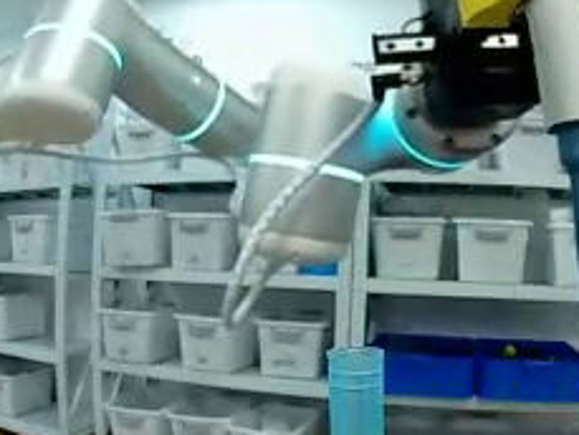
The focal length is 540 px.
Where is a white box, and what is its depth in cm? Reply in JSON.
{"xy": [405, 238], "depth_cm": 200.2}
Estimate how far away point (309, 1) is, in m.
2.558
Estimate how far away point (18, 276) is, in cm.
278.6
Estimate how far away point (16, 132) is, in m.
0.468
